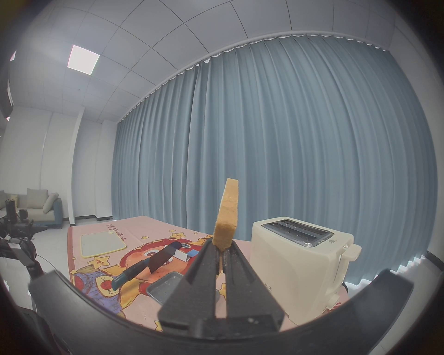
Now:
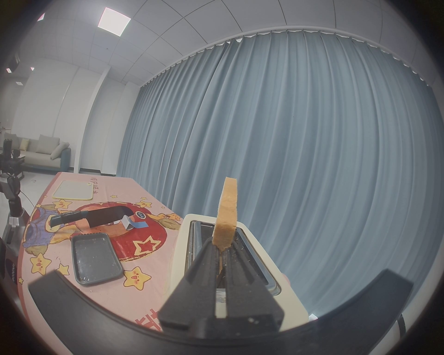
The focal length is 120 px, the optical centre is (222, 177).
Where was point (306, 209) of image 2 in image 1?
[310, 195]
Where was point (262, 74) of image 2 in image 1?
[238, 91]
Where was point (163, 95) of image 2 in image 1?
[145, 127]
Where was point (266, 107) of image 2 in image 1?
[251, 120]
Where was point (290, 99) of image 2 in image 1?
[269, 108]
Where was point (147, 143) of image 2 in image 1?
[141, 177]
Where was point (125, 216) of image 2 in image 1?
[177, 251]
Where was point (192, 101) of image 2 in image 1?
[179, 127]
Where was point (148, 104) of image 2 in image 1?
[131, 139]
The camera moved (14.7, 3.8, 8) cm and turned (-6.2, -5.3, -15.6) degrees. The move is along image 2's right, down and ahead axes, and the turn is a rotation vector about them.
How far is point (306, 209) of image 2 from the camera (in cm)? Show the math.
Match in image 1: (310, 195)
Lens distortion: too large to triangulate
Depth ≈ 66.8 cm
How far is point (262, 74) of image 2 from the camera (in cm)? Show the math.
Match in image 1: (238, 91)
Lens distortion: too large to triangulate
Depth ≈ 85.3 cm
